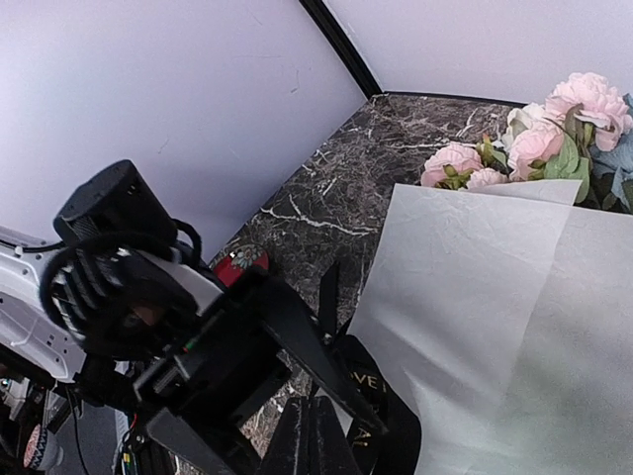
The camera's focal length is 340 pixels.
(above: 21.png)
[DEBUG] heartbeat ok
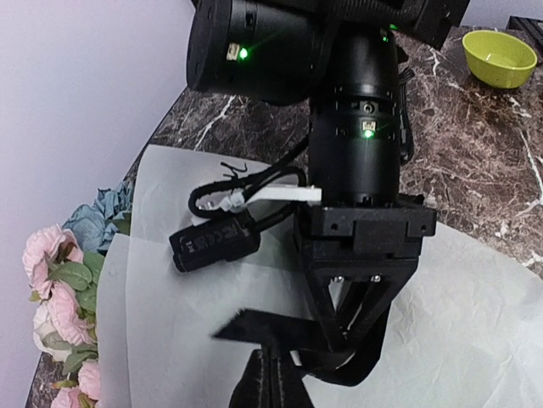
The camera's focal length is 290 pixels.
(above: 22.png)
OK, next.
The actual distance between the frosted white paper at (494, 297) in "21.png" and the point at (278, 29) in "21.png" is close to 64 cm.
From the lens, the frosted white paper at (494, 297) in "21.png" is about 17 cm away.
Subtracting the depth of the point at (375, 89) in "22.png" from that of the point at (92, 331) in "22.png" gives 9 cm.
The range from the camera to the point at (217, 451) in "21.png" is 13 cm.
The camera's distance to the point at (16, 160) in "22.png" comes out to 31 cm.
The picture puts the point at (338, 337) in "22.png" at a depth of 16 cm.
